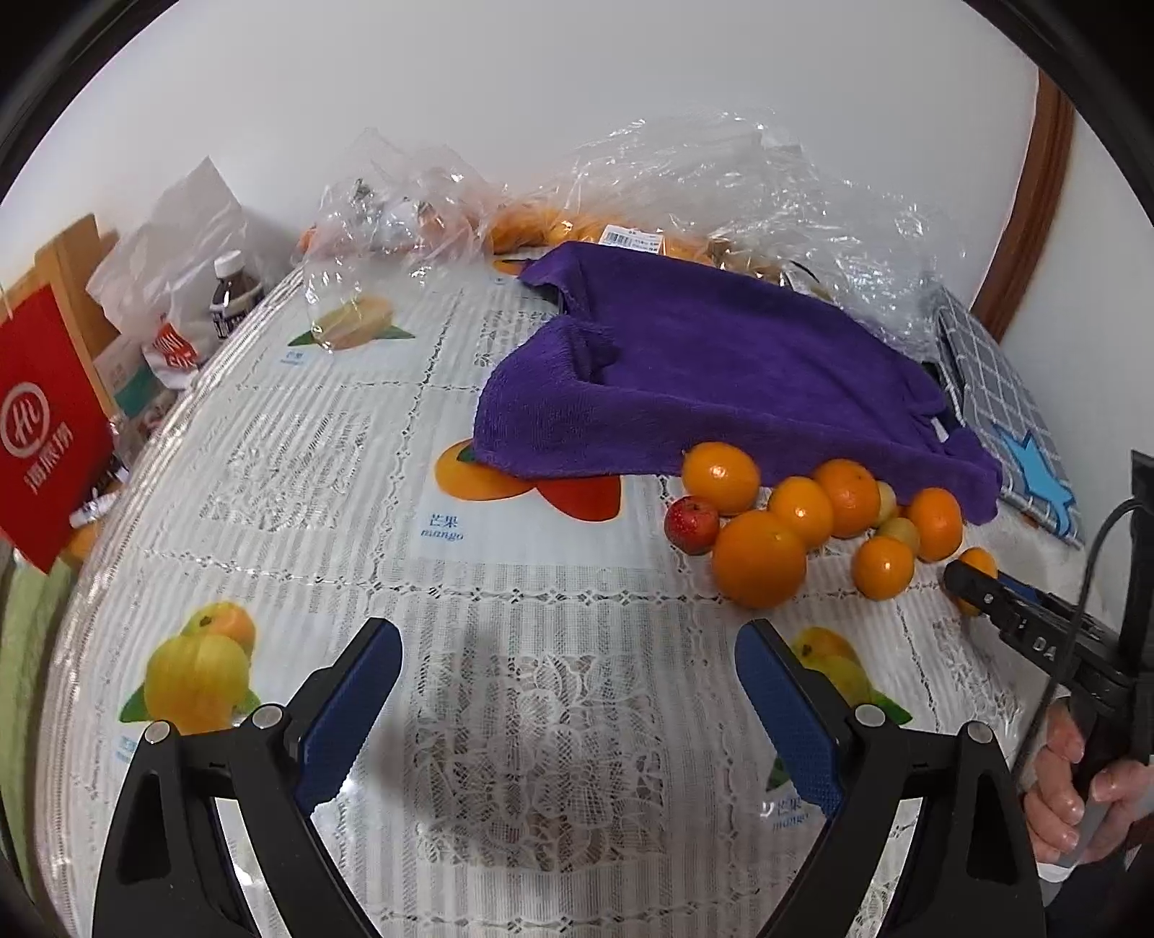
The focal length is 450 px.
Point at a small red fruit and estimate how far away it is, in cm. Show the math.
Location: (691, 519)
Edges: (679, 549), (704, 500)
Size in pixels = sqrt((704 - 679)**2 + (549 - 500)**2) = 55 px
Physical size ~ 2.2 cm
Distance = focal length * physical size / size in pixels = 450 * 2.2 / 55 = 18.0 cm
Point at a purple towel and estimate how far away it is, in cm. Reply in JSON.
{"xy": [663, 356], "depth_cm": 27.0}
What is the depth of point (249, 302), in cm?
30.3
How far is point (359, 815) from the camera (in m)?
0.099
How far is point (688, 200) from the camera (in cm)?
37.1
